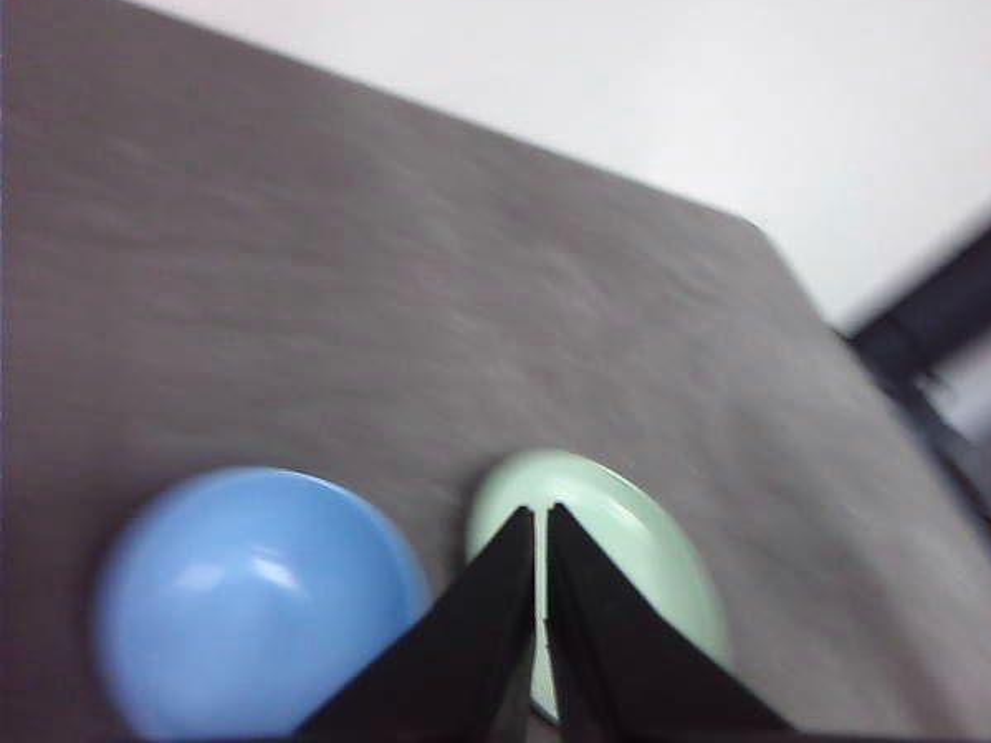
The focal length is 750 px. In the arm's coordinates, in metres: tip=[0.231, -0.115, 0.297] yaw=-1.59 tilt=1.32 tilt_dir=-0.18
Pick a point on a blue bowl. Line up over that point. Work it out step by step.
Blue bowl: at (257, 603)
Where the gripper would land: below the image
Error right in the image ≈ 0.002 m
Error up in the image ≈ 0.139 m
Image right, in the arm's axes = (cos(yaw), sin(yaw)) = (cos(-1.59), sin(-1.59)) = (-0.019, -1.000)
Image up, in the arm's axes = (-sin(yaw), cos(yaw)) = (1.000, -0.019)
Move = error right * image right + error up * image up = 0.002 * (-0.019, -1.000) + 0.139 * (1.000, -0.019) = (0.139, -0.005) m
New position = tip + move = (0.231, -0.115) + (0.139, -0.005) = (0.370, -0.120) m
Length of the move = sqrt(0.139^2 + (-0.005)^2) = 0.139 m
Lined up before the move (within 0.02 m)? 0.139 >= 0.02, so no
